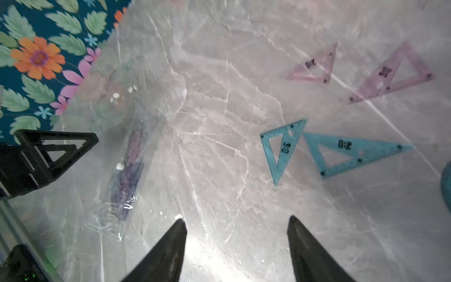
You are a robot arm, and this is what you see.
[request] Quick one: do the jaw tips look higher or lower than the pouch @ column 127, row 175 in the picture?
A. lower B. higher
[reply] A. lower
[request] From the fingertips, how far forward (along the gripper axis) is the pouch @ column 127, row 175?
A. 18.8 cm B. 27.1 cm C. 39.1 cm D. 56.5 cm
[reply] A. 18.8 cm
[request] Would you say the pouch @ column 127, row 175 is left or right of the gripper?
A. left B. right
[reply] A. left
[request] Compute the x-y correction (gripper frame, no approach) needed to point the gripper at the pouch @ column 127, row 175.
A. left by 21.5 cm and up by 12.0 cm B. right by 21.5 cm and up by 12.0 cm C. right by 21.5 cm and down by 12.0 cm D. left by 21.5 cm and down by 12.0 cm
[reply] D. left by 21.5 cm and down by 12.0 cm
